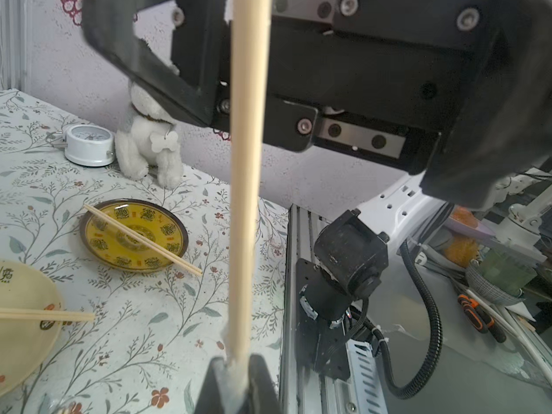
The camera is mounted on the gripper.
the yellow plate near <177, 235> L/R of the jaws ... Left
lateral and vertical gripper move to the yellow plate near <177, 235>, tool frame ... Left: 107 mm, down: 169 mm
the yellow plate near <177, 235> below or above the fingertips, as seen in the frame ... Above
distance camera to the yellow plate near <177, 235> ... 474 mm
